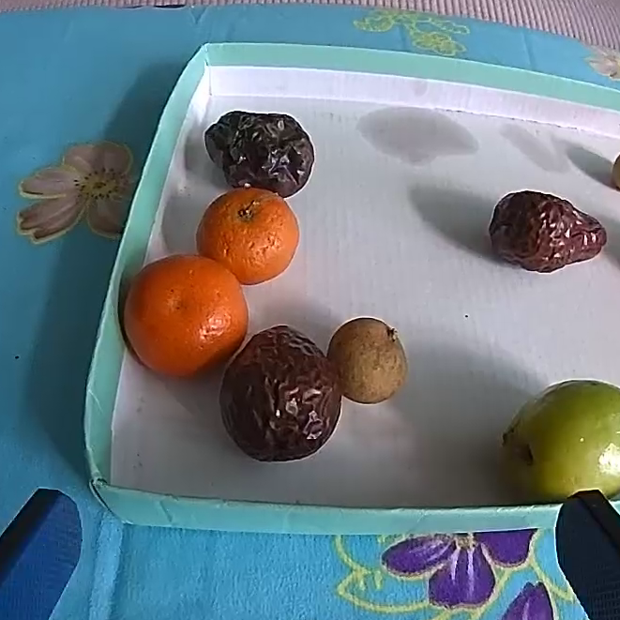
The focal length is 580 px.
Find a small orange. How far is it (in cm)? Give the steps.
Location: (184, 307)
Edge pixels: (126, 338), (239, 288)
Apparent size = √((239 − 126)² + (338 − 288)²) = 124 px
Real size ≈ 3.8 cm
Distance from the camera = focal length × real size ÷ apparent size = 580 × 3.8 ÷ 124 = 17.8 cm
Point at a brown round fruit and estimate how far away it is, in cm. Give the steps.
Location: (366, 353)
Edge pixels: (352, 319), (384, 399)
Apparent size = √((384 − 352)² + (399 − 319)²) = 86 px
Real size ≈ 2.7 cm
Distance from the camera = focal length × real size ÷ apparent size = 580 × 2.7 ÷ 86 = 18.2 cm
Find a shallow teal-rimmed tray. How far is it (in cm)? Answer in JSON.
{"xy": [418, 142], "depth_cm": 27.4}
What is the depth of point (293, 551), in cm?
16.1
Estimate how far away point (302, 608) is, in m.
0.15
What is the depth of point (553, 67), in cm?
34.5
